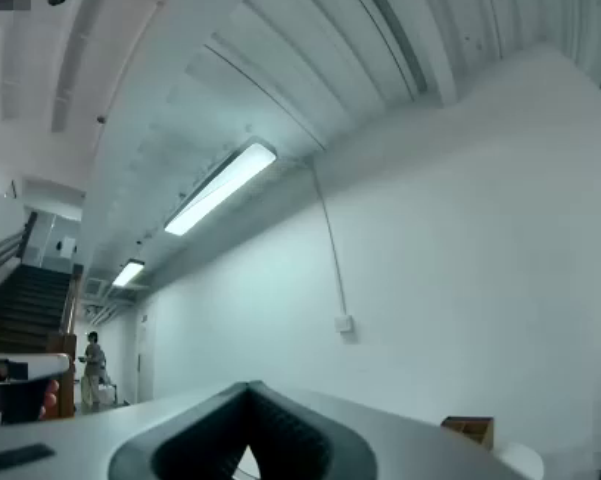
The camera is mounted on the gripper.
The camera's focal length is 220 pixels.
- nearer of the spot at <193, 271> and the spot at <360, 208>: spot at <360, 208>
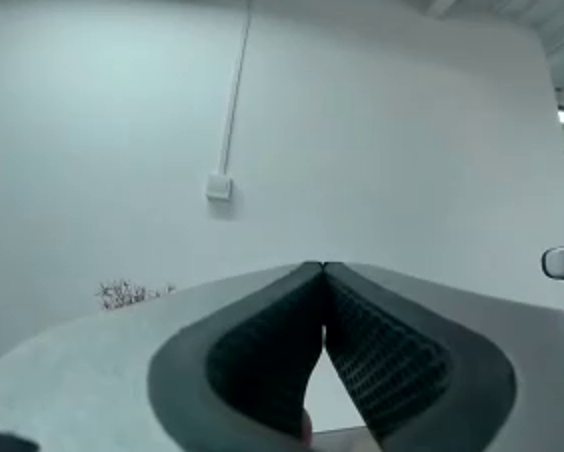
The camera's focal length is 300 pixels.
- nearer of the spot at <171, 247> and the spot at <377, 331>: spot at <377, 331>
